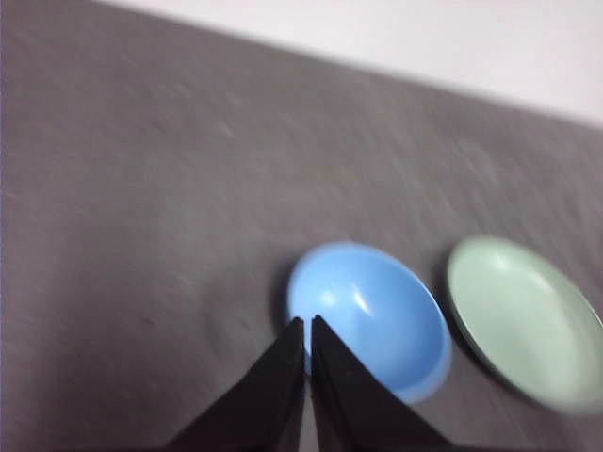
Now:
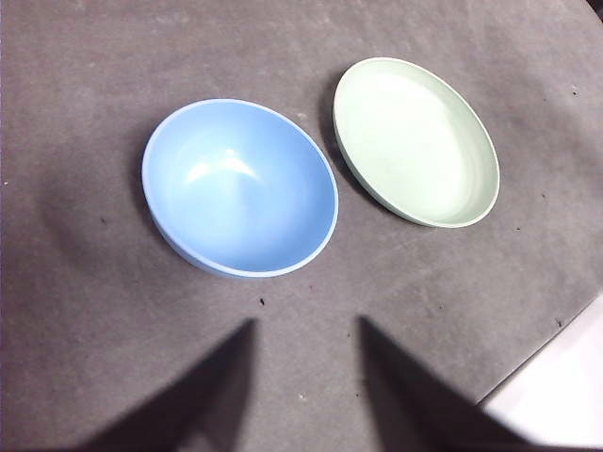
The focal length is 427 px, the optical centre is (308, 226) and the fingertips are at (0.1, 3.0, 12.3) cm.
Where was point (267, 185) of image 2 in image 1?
[381, 324]
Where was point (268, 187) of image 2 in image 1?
[382, 326]
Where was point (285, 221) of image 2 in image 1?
[391, 355]
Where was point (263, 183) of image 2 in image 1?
[378, 321]
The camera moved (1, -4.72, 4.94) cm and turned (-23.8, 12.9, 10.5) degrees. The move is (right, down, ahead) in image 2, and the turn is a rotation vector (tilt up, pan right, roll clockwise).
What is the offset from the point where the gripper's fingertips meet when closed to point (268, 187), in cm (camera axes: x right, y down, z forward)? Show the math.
Match in image 1: (382, 326)
Lens distortion: small
Corrected for the turn = (382, 326) rotated by (23.8, -12.9, -10.5) degrees = (284, 140)
Disparity in y = 140 - 187 = -47 px
Pixels from centre = 140 - 226 = -86 px
Depth = (focal length * move down - pixels from centre * move ahead) / disparity = (427 * (-4.72) - (-86) * 4.94) / (-47) = (-2015.44 - (-424.84)) / (-47) = -1590.6 / (-47) = 33.8 cm
Right of the camera = (x - centre x) * depth / focal length = (268 - 308) * 33.8 / 427 = -3.2 cm
Down from the camera = (y - centre y) * depth / focal length = (187 - 226) * 33.8 / 427 = -3.1 cm
Offset = (right, down, depth) - fingertips = (-3.2, -3.1, 33.8) - (0.1, 3.0, 12.3) = (-3.3, -6.1, 21.5) cm
Is that point where the fingertips would close? no
